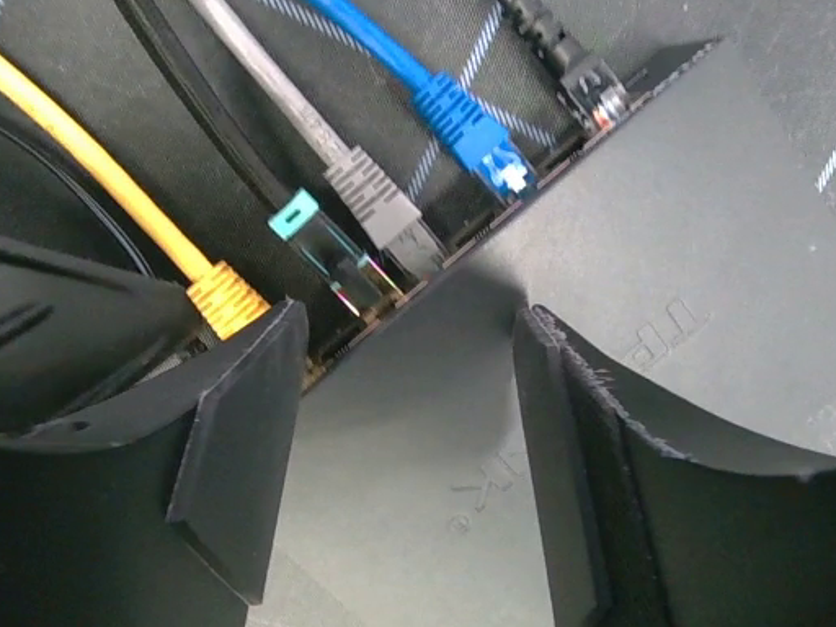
[request] Which direction would be a mistaken instruction for sliding from the teal boot @ (322, 250) over to the switch @ (678, 281) in this image, right or left?
[reply] left
[request] If the switch @ (678, 281) were slid straight toward the teal boot @ (322, 250), would it move right or left across the image?
[reply] left
